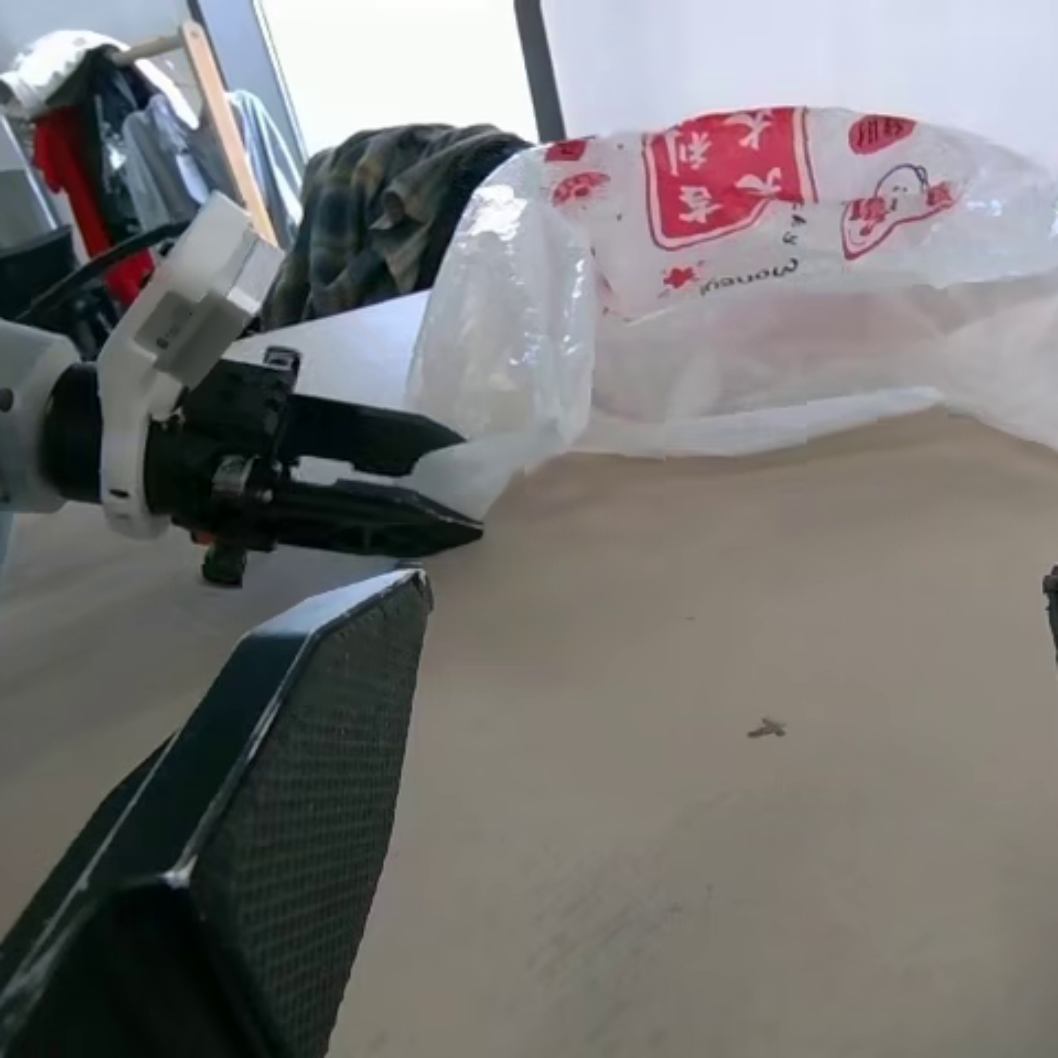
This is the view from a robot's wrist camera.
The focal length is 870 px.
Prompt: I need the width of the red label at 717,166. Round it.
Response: Approximately 0.07 m.

